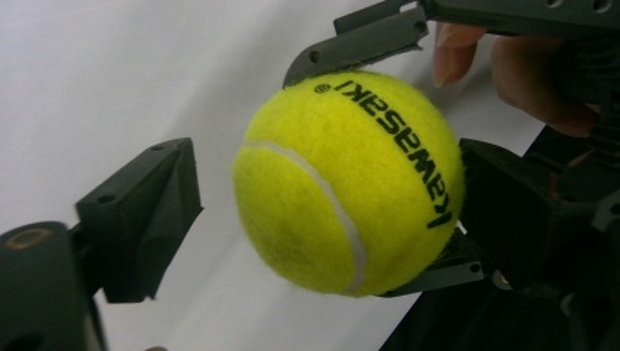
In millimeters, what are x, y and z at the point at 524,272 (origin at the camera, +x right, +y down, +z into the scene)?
(48, 22, 70)

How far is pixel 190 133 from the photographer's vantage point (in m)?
0.173

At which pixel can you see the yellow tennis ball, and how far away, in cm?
[351,182], 8.3 cm

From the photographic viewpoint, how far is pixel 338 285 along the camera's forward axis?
9.4cm

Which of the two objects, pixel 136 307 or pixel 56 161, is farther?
pixel 136 307

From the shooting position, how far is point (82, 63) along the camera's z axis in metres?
0.158

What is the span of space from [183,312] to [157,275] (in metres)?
0.130

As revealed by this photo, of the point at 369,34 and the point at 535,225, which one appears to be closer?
the point at 535,225

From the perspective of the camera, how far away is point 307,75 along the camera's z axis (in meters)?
0.093

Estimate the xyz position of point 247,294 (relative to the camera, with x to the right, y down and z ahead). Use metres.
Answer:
(-0.037, 0.074, 0.194)

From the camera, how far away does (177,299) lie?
0.615 ft

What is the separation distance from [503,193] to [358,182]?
0.035 metres

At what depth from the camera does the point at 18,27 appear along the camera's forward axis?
15.1 cm

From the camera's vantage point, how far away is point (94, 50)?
158 mm

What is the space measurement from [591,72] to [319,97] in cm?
8.7

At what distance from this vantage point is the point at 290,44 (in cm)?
17.3

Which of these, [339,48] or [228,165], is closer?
[339,48]

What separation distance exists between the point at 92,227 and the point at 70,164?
0.423 ft
